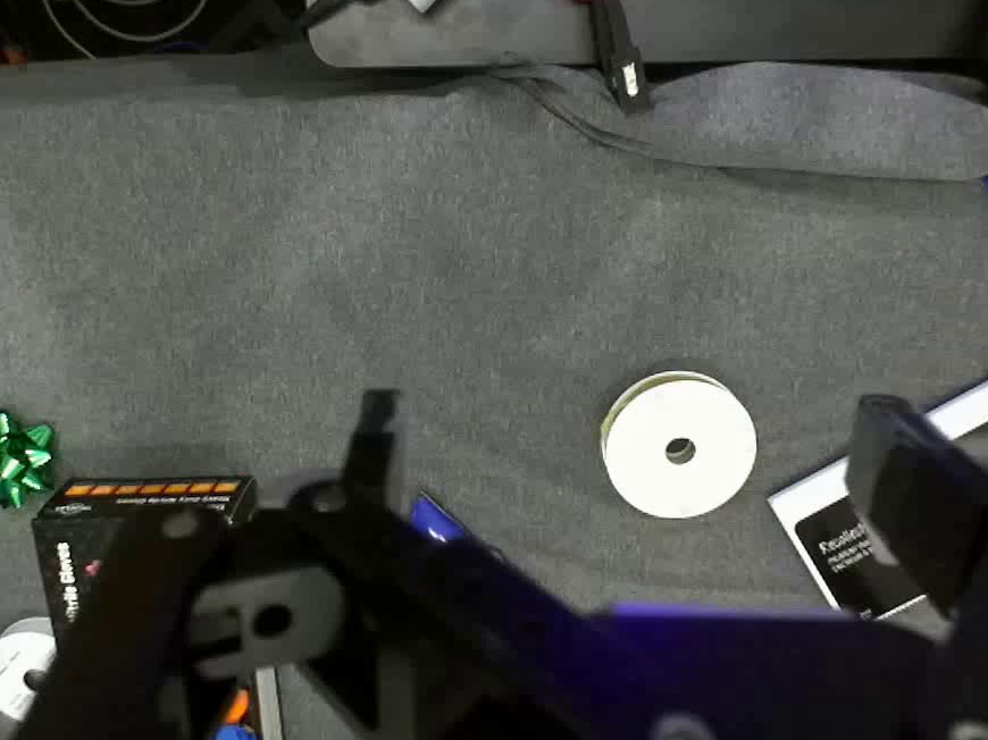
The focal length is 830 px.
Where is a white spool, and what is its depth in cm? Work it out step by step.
Pixel: (680, 446)
Opposite edges: (615, 486), (739, 403)
Size in pixels = √((739 − 615)² + (486 − 403)²) = 149 px
Actual size ≈ 10.0 cm
Depth = focal length × actual size ÷ size in pixels = 830 × 10.0 ÷ 149 = 55.7 cm
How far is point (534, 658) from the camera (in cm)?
8.0
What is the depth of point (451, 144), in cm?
52.9
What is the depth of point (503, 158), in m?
0.531
